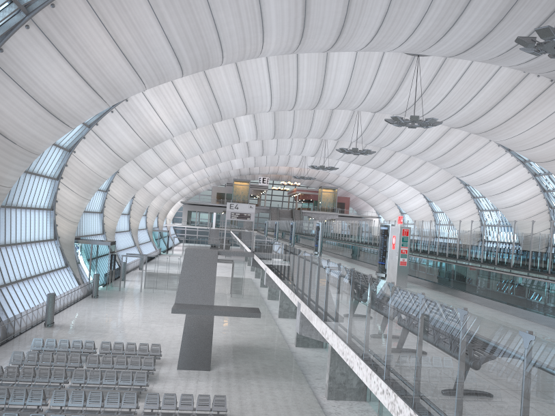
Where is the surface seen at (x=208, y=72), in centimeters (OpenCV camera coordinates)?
(-478, -942, 4265)

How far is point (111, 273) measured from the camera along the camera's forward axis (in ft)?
169

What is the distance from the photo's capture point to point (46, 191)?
140 feet

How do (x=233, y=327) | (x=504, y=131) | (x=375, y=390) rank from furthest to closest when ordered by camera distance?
(x=504, y=131)
(x=233, y=327)
(x=375, y=390)

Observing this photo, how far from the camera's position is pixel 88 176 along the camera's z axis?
4613cm

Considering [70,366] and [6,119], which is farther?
[6,119]

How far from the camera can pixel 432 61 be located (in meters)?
43.3

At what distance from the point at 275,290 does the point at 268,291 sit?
603 millimetres

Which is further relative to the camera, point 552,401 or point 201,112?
point 201,112

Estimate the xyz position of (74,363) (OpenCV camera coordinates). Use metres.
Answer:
(-8.16, 6.27, 24.54)

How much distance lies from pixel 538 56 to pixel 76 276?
119 ft

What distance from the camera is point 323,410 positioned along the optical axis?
71.9ft

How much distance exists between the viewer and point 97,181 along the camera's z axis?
4747 cm

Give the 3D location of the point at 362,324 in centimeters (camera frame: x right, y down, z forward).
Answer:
(107, 146, 754)

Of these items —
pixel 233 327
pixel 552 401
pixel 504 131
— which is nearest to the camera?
pixel 552 401

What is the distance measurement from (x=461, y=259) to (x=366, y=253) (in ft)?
25.4

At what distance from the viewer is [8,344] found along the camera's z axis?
29.0 metres

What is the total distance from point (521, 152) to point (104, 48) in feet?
131

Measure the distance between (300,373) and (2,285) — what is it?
17.3 m

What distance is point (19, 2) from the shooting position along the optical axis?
2276 cm

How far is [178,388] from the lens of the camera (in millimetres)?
23315

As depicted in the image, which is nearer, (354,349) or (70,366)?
(354,349)

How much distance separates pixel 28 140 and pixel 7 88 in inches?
134
